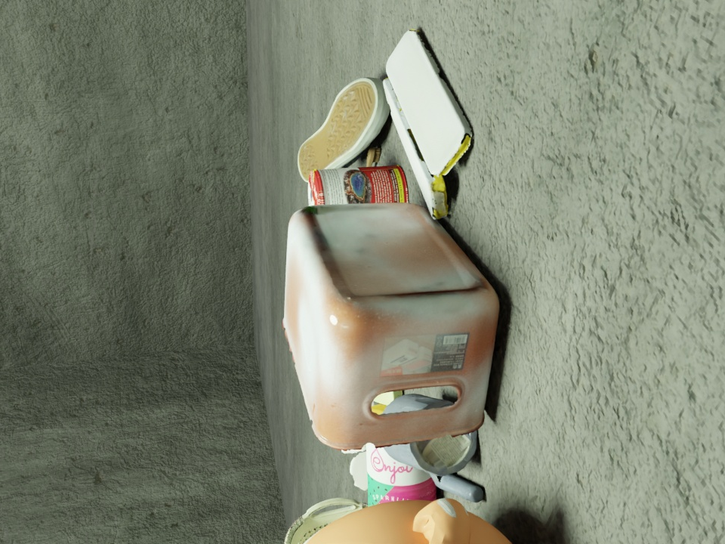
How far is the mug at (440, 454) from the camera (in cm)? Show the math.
Edges: (385, 408), (485, 498)
Actual size: about 15.2 cm
Size in the image = sqrt((485 - 385)^2 + (498 - 408)^2) = 135 px
Focal length: about 690 px
Depth = focal length * actual size / size in the image = 690 * 15.2 / 135 = 77.7 cm
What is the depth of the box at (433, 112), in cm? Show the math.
Edges: (387, 59), (448, 212)
Actual size: about 18.5 cm
Size in the image = sqrt((448 - 387)^2 + (212 - 59)^2) = 165 px
Depth = focal length * actual size / size in the image = 690 * 18.5 / 165 = 77.4 cm
